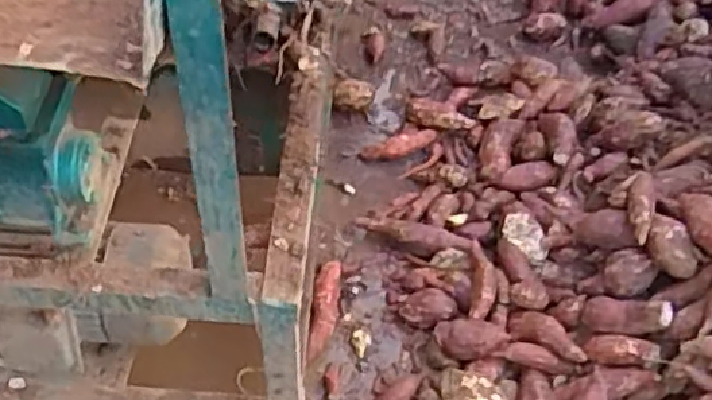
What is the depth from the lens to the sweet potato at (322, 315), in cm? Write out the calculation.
Edge pixels: (328, 260), (313, 366)
Physical span across the line of sight ~ 18.3 cm
Span in the image = sqrt((328 - 313)**2 + (366 - 260)**2) = 107 px
Focal length ~ 810 px
Depth = focal length * physical span / span in the image = 810 * 18.3 / 107 = 138.5 cm
